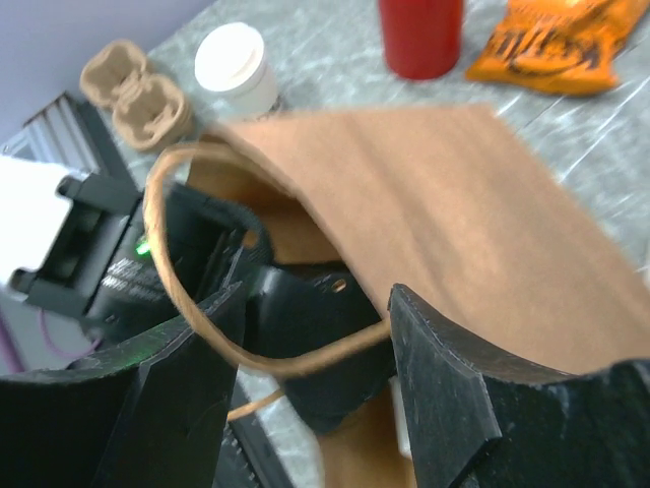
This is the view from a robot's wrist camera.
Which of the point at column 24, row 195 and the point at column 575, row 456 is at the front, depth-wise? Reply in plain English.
In this photo, of the point at column 24, row 195 and the point at column 575, row 456, the one closer to the camera is the point at column 575, row 456.
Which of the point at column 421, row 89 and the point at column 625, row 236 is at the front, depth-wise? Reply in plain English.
In this photo, of the point at column 421, row 89 and the point at column 625, row 236, the one closer to the camera is the point at column 625, row 236.
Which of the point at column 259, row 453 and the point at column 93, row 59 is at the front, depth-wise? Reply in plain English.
In this photo, of the point at column 259, row 453 and the point at column 93, row 59, the one closer to the camera is the point at column 259, row 453.
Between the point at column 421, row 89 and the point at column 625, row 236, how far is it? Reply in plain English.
The estimated distance from the point at column 421, row 89 to the point at column 625, row 236 is 0.300 metres.
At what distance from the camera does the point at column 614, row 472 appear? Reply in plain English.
From the viewpoint of this photo, the point at column 614, row 472 is 0.036 metres away.
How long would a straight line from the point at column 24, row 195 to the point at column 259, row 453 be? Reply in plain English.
The estimated distance from the point at column 259, row 453 to the point at column 24, row 195 is 0.391 metres.
